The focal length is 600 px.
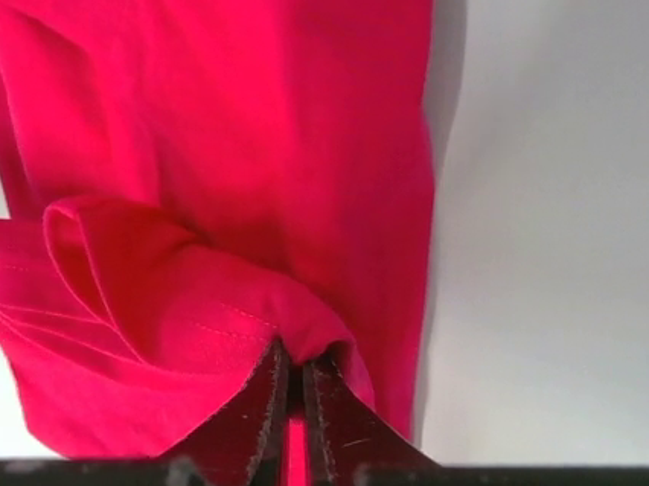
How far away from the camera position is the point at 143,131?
180 millimetres

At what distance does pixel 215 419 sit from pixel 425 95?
0.299ft

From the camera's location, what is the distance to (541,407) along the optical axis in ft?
0.520

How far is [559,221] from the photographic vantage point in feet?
0.453

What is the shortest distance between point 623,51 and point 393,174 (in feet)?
0.174

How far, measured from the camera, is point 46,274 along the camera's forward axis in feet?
0.613

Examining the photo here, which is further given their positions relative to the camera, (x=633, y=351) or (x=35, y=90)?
(x=35, y=90)

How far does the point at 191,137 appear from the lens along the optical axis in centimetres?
17.0

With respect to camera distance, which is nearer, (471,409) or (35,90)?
(471,409)

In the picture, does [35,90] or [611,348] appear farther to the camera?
[35,90]

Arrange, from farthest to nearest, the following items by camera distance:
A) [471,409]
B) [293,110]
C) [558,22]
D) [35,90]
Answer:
[35,90] → [471,409] → [293,110] → [558,22]

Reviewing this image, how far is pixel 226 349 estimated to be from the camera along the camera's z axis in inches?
6.00

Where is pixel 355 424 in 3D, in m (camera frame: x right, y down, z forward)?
(0.005, 0.027, 0.089)

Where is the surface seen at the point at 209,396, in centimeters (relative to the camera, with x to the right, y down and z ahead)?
(-3.9, 5.1, 19.5)

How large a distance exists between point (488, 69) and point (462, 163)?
0.022 meters

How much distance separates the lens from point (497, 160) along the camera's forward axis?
0.141 m

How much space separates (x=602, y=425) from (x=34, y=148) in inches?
7.90

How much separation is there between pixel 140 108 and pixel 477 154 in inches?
3.86

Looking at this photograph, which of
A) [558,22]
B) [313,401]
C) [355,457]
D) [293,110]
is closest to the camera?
[355,457]

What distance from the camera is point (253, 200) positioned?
0.165 m

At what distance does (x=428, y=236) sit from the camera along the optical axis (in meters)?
0.151

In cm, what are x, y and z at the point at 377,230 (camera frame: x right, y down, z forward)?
(1.3, -0.3, 15.1)
